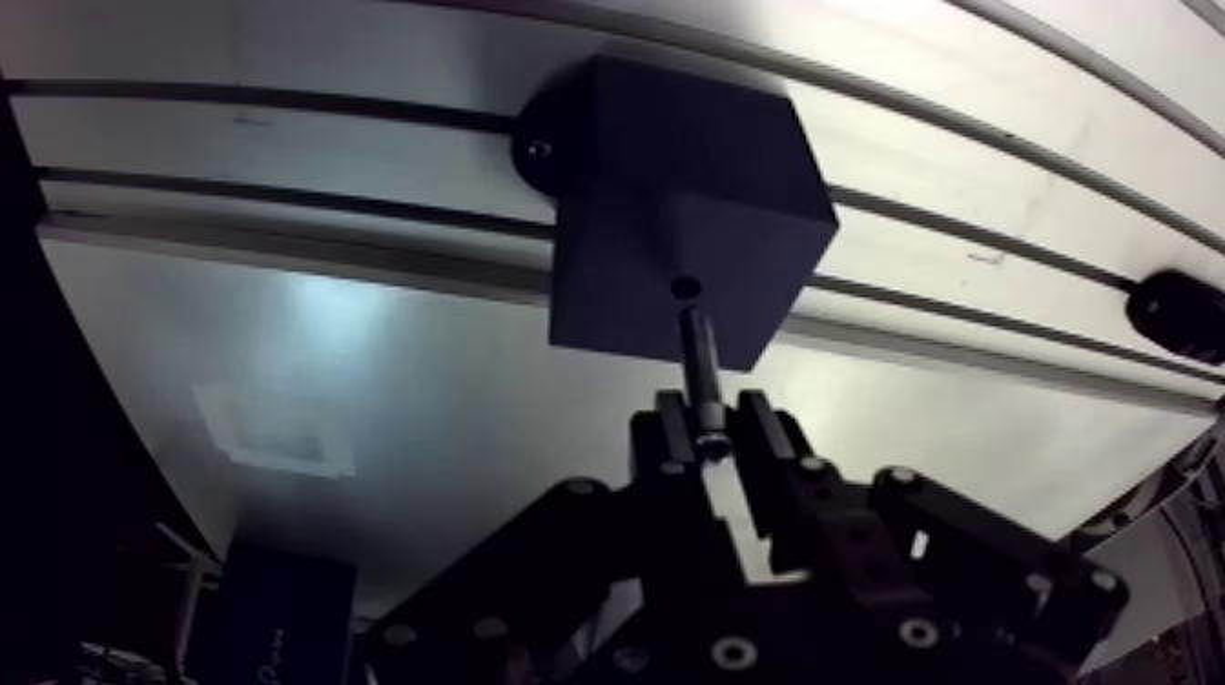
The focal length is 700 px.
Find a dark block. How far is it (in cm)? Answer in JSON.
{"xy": [675, 181], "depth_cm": 18.9}
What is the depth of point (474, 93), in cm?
23.7
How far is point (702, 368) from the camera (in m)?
0.185
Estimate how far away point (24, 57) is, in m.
0.203
